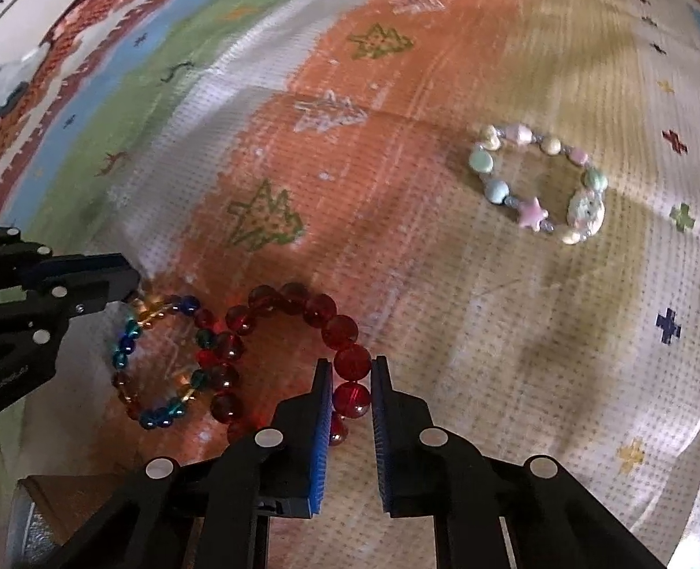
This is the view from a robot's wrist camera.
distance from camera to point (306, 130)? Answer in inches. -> 6.7 inches.
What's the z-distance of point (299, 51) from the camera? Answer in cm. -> 19.3 centimetres.
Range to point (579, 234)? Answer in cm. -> 12.5 centimetres.
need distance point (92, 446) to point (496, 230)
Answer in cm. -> 22.9 centimetres.
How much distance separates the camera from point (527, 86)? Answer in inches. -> 6.0 inches.
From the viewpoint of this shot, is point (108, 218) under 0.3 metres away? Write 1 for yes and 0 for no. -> 1
